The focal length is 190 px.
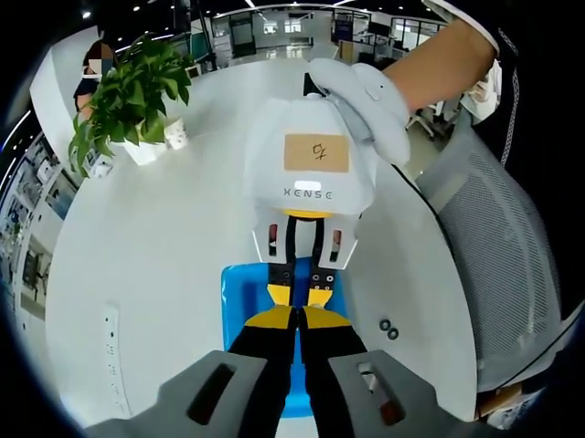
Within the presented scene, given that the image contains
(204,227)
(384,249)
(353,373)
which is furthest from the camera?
(204,227)

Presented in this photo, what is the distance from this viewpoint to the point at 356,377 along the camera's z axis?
4.3 centimetres

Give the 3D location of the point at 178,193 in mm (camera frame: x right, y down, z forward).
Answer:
(-233, -52, 329)

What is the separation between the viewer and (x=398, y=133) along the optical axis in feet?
0.215

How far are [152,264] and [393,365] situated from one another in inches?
13.38

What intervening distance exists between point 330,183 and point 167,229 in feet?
1.053

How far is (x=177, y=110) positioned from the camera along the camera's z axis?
615 millimetres

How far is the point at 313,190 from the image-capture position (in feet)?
0.243

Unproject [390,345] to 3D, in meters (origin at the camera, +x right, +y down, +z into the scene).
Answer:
(0.116, 0.154, 0.179)

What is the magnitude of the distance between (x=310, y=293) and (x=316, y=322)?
0.076 meters

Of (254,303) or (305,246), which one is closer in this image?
(254,303)

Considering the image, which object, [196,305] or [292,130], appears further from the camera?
[196,305]

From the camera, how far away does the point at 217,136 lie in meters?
0.435

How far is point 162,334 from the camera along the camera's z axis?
0.616 ft

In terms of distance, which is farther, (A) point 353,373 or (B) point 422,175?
(B) point 422,175

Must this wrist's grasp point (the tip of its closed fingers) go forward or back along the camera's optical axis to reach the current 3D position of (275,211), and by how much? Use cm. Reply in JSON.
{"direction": "forward", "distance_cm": 3.2}

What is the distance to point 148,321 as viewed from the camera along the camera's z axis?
0.640 ft

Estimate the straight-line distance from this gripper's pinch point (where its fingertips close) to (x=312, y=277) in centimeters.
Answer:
4.7

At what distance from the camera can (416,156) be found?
1500 mm

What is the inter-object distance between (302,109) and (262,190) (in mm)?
39

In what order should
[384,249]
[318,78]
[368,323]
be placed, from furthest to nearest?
[384,249] > [368,323] > [318,78]

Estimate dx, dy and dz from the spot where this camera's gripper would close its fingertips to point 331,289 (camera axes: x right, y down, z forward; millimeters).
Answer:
(27, 3, 44)

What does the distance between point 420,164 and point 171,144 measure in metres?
1.820

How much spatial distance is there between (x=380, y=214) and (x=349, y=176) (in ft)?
0.786

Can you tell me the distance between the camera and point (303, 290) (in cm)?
22.4

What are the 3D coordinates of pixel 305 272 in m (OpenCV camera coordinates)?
(0.011, 0.060, 0.216)

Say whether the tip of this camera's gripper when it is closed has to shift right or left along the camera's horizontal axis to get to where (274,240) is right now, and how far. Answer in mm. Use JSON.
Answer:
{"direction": "left", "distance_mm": 21}
